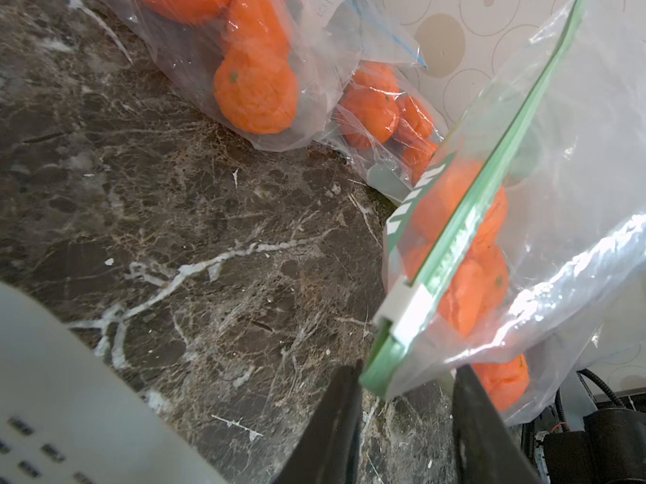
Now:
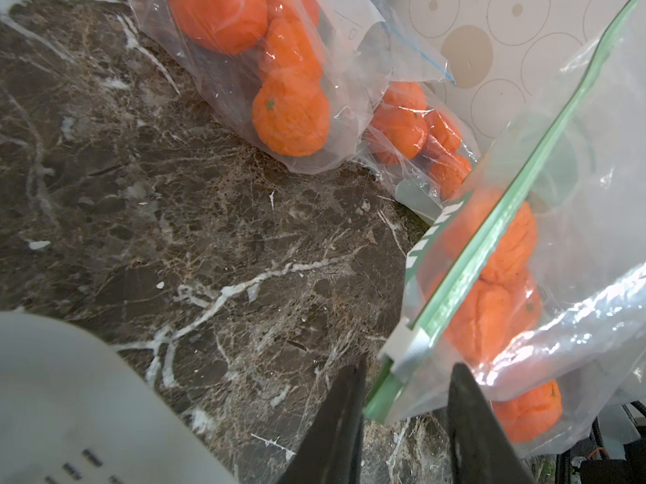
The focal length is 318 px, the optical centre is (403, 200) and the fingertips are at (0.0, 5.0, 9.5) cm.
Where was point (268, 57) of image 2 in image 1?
[231, 26]
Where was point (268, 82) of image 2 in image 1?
[231, 53]
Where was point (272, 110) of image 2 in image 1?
[236, 83]
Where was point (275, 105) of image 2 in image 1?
[238, 78]
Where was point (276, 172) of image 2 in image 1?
[240, 150]
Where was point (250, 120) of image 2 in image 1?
[212, 93]
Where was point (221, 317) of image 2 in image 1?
[179, 296]
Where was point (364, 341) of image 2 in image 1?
[333, 323]
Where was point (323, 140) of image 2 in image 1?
[290, 117]
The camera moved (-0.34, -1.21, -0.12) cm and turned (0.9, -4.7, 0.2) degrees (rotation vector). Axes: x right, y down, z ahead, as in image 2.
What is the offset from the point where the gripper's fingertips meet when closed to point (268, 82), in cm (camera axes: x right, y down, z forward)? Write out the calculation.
In image 1: (231, 53)
Lens distortion: small, but non-square pixels can throw off triangulation
Depth by eye ≈ 25.9 cm
Right of the camera ≈ -11.1 cm
Down from the camera ≈ -9.0 cm
Offset = (right, down, depth) - fingertips = (-11.1, -9.0, 25.9) - (0.0, 5.0, 9.5) = (-11.1, -14.0, 16.4) cm
Between the fingers? no
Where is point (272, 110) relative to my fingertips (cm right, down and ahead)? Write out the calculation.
In image 1: (236, 83)
Lens distortion: small, but non-square pixels can throw off triangulation
Depth by eye ≈ 25.8 cm
Right of the camera ≈ -10.6 cm
Down from the camera ≈ -6.9 cm
Offset = (right, down, depth) - fingertips = (-10.6, -6.9, 25.8) - (0.0, 5.0, 9.5) = (-10.6, -11.9, 16.3) cm
Between the fingers? no
